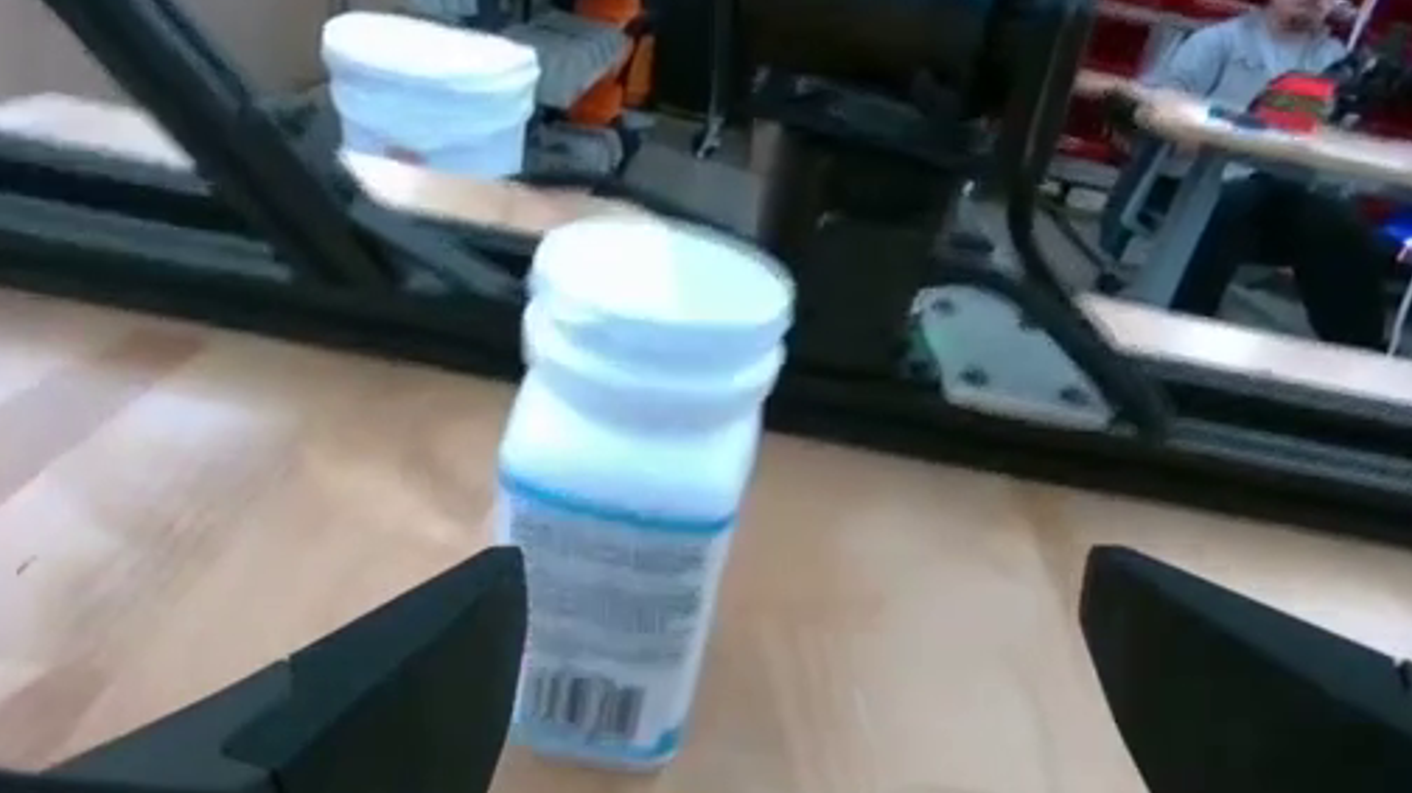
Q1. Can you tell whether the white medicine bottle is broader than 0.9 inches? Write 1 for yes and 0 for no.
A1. 1

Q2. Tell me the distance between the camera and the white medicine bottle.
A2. 5 inches

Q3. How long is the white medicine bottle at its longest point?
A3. 3 inches

